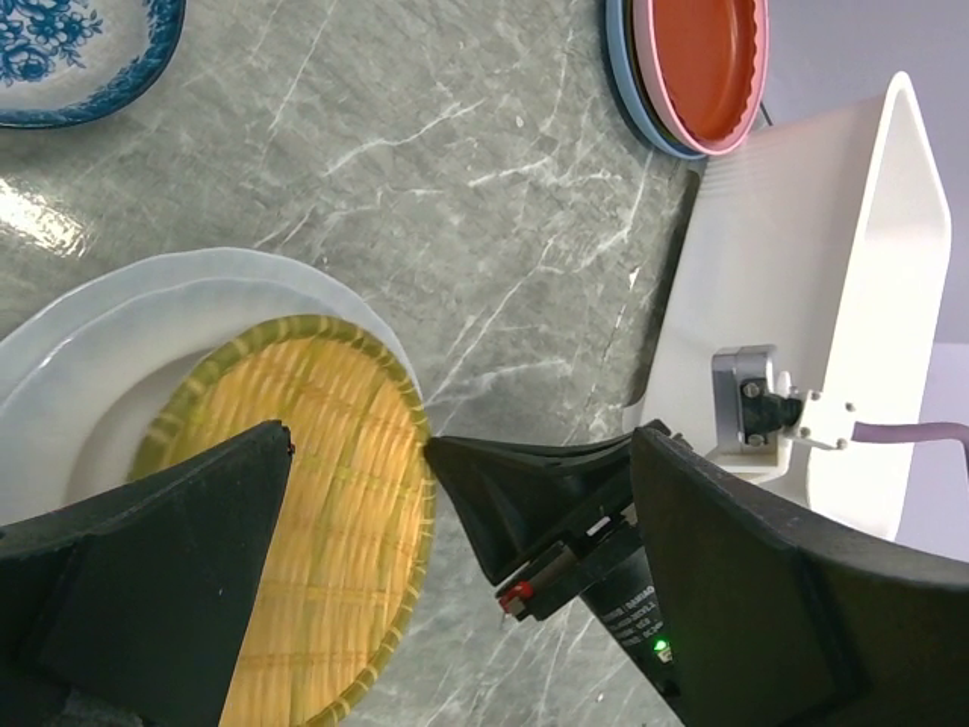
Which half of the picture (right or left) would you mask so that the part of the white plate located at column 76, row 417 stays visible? Right
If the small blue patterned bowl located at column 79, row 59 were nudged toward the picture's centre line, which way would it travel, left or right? Right
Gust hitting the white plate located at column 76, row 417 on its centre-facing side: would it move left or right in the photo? Left
